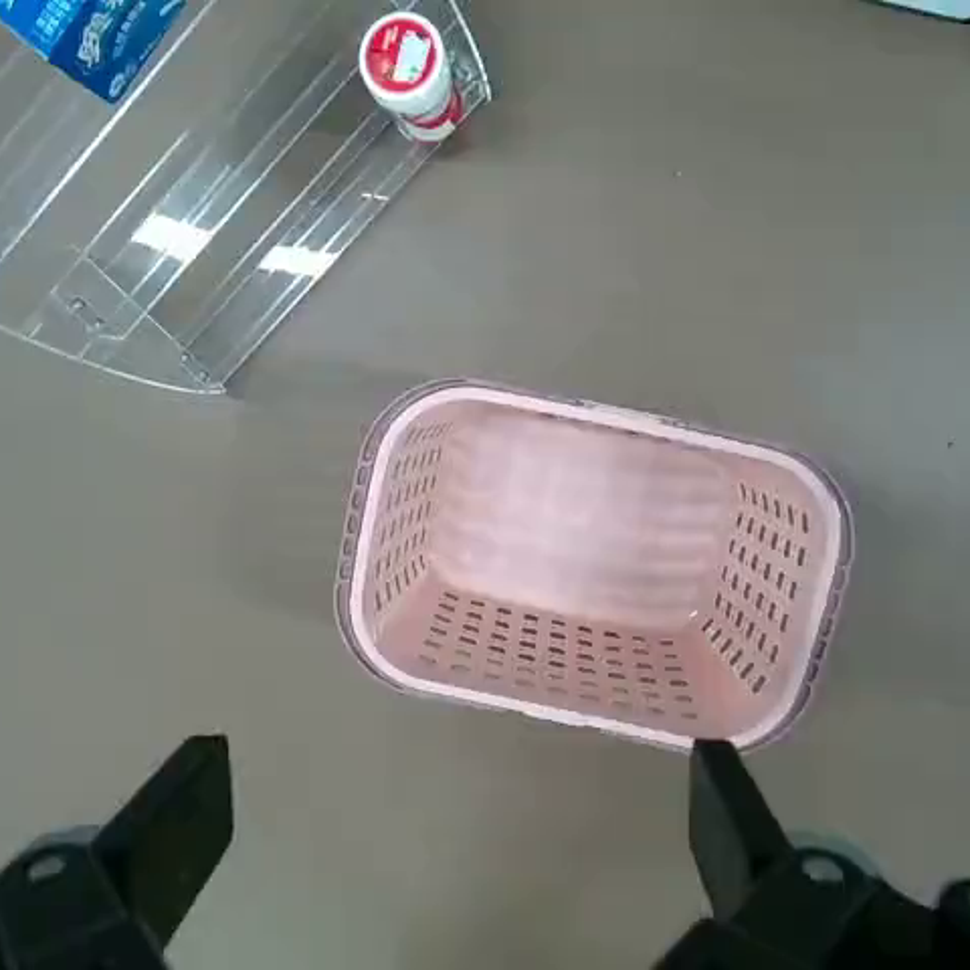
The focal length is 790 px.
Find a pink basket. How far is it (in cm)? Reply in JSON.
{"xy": [593, 564], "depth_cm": 64.7}
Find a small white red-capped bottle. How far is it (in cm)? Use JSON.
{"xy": [405, 67], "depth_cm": 48.4}
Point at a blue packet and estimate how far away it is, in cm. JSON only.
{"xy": [79, 31], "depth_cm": 36.8}
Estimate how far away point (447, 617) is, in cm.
59.5
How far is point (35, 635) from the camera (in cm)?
68.2
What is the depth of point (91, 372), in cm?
64.4
